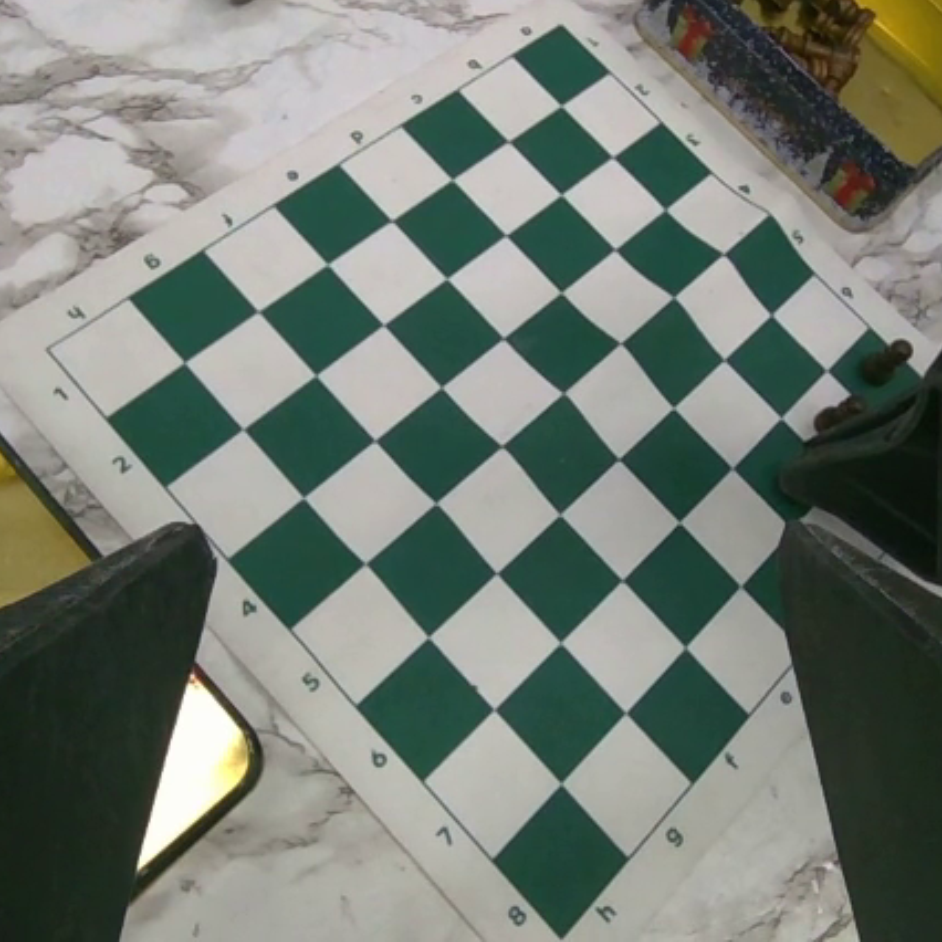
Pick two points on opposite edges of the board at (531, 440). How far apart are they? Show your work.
Real span ~ 33.1 cm
Edges: (286, 158), (793, 740)
Span in pixels = sqrt((793 - 286)**2 + (740 - 158)**2) = 772 px
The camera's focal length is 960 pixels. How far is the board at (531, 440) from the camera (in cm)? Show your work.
Depth = focal length * real span / span in pixels = 960 * 33.1 / 772 = 41.2 cm
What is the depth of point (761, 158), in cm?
49.3
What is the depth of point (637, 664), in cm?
38.2
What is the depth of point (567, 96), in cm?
47.8
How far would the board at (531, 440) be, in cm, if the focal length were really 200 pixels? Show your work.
Depth = focal length * real span / span in pixels = 200 * 33.1 / 772 = 8.6 cm
